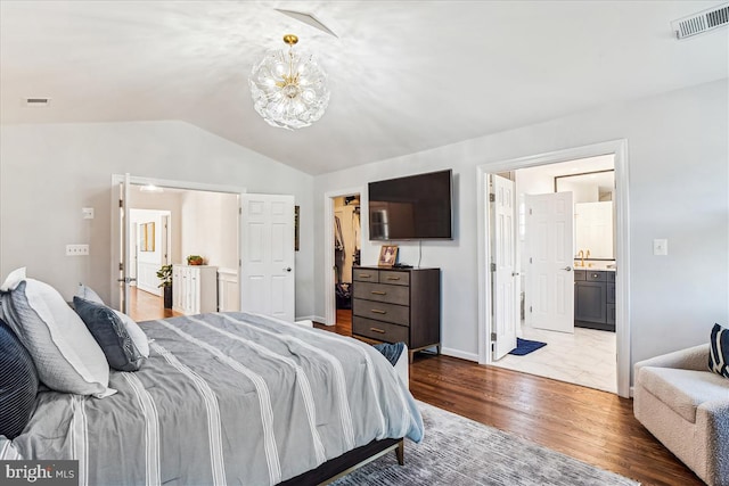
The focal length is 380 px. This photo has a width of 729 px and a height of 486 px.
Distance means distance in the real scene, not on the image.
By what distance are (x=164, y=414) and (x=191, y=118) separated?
13.7ft

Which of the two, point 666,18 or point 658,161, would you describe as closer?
point 666,18

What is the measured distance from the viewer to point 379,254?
16.9 feet

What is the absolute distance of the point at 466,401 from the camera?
3.05 metres

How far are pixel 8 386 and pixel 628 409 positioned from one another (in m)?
3.60

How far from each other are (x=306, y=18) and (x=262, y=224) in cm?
334

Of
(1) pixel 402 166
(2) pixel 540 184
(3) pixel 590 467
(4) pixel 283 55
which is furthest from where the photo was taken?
(2) pixel 540 184

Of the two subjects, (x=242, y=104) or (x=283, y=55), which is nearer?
(x=283, y=55)

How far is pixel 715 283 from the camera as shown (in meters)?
2.72

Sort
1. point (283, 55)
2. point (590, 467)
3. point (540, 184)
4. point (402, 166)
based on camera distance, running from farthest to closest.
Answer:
point (540, 184) > point (402, 166) > point (283, 55) > point (590, 467)

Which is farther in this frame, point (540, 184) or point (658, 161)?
point (540, 184)

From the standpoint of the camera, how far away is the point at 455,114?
12.0 ft

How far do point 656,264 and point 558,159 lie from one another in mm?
1178

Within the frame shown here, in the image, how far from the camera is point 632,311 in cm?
307

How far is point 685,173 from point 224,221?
19.6 feet

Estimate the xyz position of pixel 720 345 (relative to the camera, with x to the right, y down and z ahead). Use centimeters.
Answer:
(213, 61, 229)

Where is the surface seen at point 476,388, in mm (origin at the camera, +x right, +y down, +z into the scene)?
(973, 1265, 3326)

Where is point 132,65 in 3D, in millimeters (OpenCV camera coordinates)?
(-1782, -1366, 2947)

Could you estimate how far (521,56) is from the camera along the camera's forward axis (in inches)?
105

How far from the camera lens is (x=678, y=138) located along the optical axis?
113 inches

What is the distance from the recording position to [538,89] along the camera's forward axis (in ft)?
10.0

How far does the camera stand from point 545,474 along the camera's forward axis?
80.9 inches

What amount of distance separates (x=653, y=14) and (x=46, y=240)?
5.34 m
